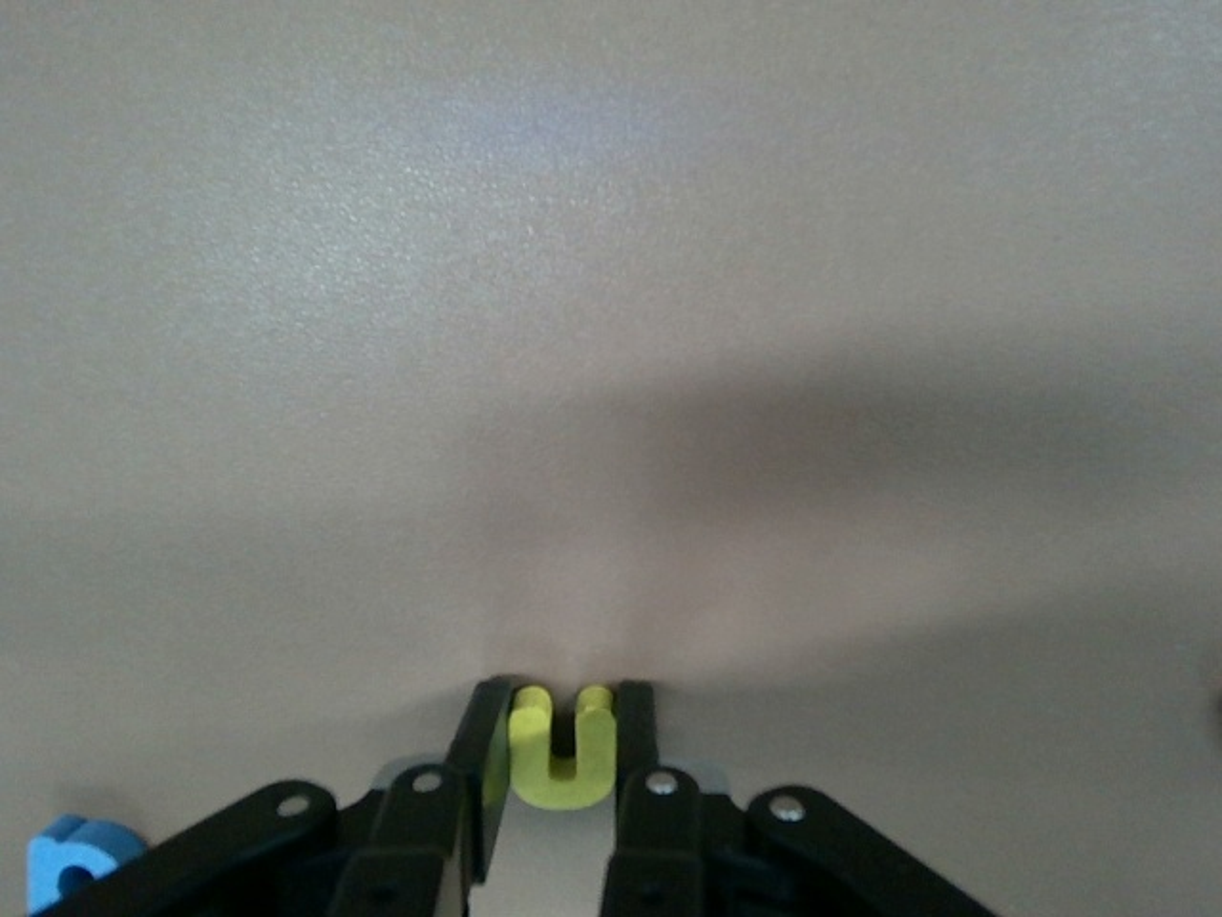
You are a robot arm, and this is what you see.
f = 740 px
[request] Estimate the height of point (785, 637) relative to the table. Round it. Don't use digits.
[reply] zero centimetres
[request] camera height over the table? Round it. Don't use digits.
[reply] fourteen centimetres
